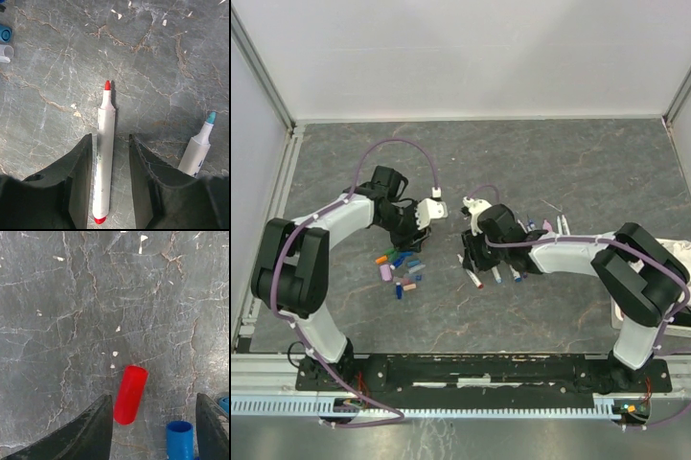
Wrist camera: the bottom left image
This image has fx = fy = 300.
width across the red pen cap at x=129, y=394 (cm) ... 1.3
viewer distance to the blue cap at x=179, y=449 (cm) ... 16.2
